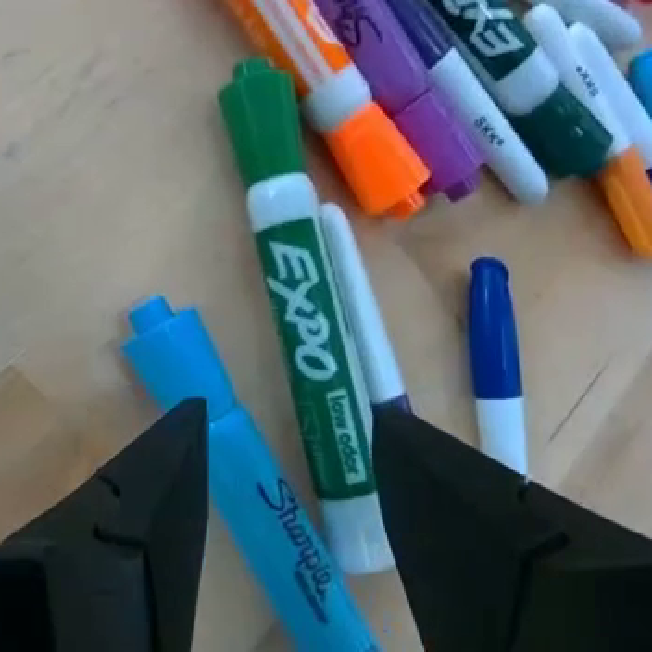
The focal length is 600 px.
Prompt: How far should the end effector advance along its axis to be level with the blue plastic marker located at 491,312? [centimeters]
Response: 5.7

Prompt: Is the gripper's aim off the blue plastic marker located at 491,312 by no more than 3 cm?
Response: No.

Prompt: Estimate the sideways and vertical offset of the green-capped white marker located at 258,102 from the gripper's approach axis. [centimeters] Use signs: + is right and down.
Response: (-0.7, -5.6)

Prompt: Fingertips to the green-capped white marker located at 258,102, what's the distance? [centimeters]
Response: 7.4

